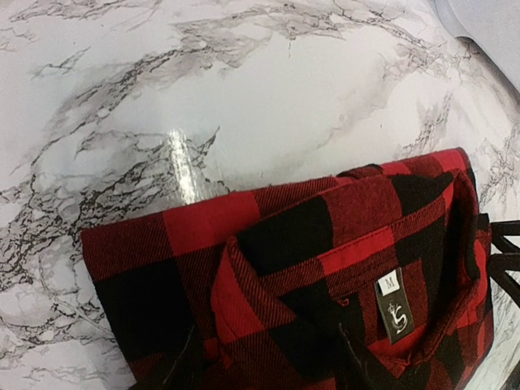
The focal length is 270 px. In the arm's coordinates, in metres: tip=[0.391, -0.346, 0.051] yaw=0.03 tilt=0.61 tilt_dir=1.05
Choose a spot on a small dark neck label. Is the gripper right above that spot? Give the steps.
Small dark neck label: pixel (391, 294)
Spot straight below the gripper: (263, 338)
Gap right in the picture: about 0.063 m
Gap up in the picture: about 0.009 m
Picture right, in the arm's axes = (cos(yaw), sin(yaw)) = (cos(0.03), sin(0.03)) = (1.000, 0.030)
Picture up, in the arm's axes = (-sin(yaw), cos(yaw)) = (-0.030, 1.000)
Move = gap right * picture right + gap up * picture up = 0.063 * (1.000, 0.030) + 0.009 * (-0.030, 1.000) = (0.063, 0.011) m
New position = tip + move = (0.391, -0.346) + (0.063, 0.011) = (0.454, -0.335) m
Distance to move = sqrt(0.063^2 + 0.011^2) = 0.064 m
Lined up (within 0.02 m)? 0.064 >= 0.02, so no
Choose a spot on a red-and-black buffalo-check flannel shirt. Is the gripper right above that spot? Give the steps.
Red-and-black buffalo-check flannel shirt: pixel (271, 266)
Spot straight below the gripper: (263, 338)
Gap right in the picture: about 0.006 m
Gap up in the picture: about 0.029 m
Picture right, in the arm's axes = (cos(yaw), sin(yaw)) = (cos(0.03), sin(0.03)) = (1.000, 0.030)
Picture up, in the arm's axes = (-sin(yaw), cos(yaw)) = (-0.030, 1.000)
Move = gap right * picture right + gap up * picture up = 0.006 * (1.000, 0.030) + 0.029 * (-0.030, 1.000) = (0.005, 0.029) m
New position = tip + move = (0.391, -0.346) + (0.005, 0.029) = (0.396, -0.317) m
Distance to move = sqrt(0.005^2 + 0.029^2) = 0.029 m
Lined up (within 0.02 m)? 0.029 >= 0.02, so no
